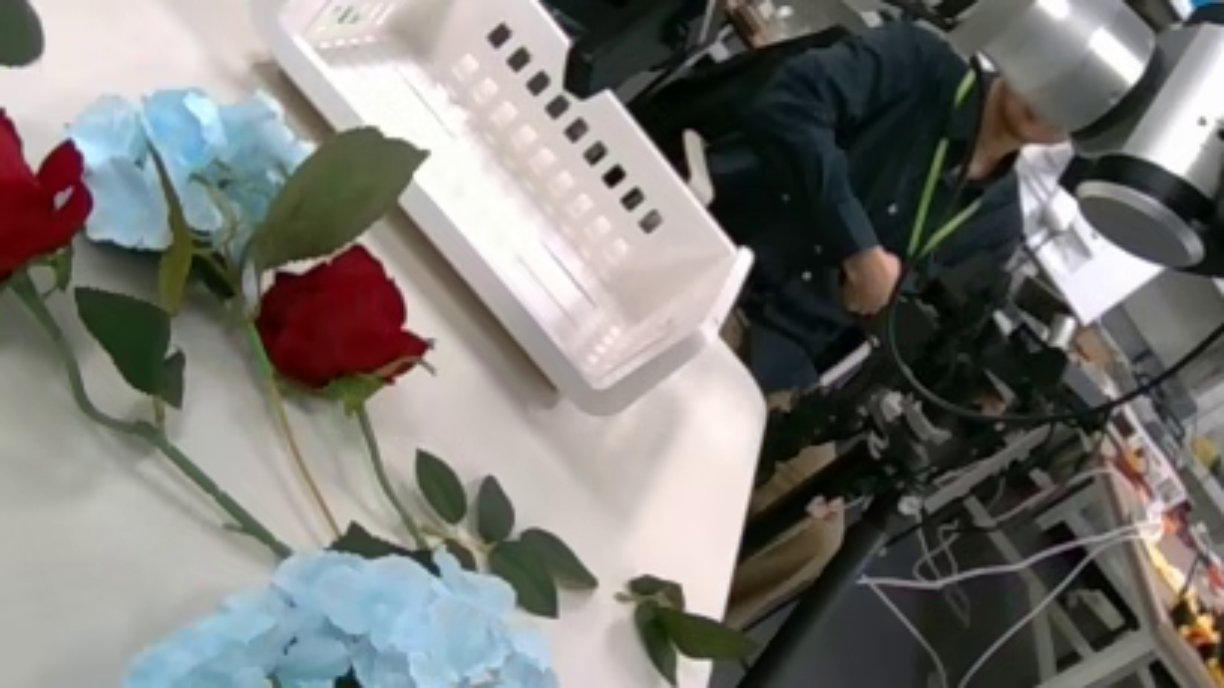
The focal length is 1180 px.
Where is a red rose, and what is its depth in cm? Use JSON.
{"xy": [351, 312], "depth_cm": 59.2}
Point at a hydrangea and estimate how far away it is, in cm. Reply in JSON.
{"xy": [222, 174], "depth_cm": 55.6}
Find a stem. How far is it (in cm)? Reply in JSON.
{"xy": [240, 518], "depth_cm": 52.1}
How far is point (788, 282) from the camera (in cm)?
173.0
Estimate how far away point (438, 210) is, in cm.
77.6
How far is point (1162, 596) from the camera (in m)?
2.483
